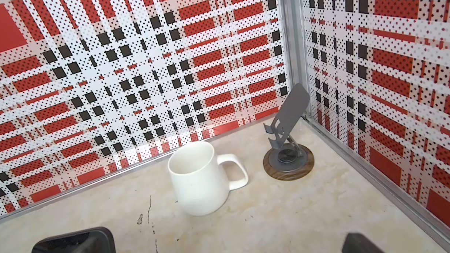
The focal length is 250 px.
Suppose one were moved onto the camera's line of sight to the other, both keeping their distances. Which of the wooden disc or the phone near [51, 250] would be blocked?

the wooden disc

With depth measured from the camera, does `depth(the white mug) > depth(the phone)` hold?

yes

If this photo were flipped top to bottom, would the wooden disc appear to the left or right of the phone?

right

To make the centring error on the wooden disc worse, should the camera be rotated left or right?

left

From the viewpoint of someone facing the lens, which side is the white mug on when compared to the phone, right or left?

left

